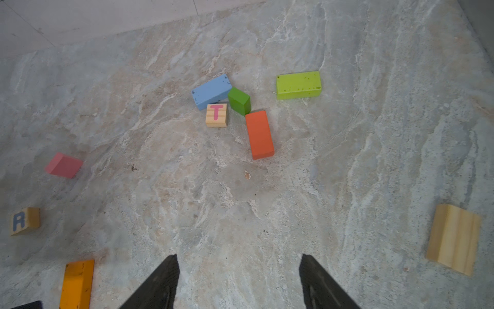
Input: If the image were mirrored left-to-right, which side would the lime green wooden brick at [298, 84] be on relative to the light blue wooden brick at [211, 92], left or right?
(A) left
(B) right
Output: (A)
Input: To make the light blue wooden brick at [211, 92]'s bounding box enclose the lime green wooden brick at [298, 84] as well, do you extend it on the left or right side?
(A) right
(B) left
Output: (A)
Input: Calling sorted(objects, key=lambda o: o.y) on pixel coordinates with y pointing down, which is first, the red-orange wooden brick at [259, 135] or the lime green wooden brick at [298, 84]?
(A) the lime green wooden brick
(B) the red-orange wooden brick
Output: (A)
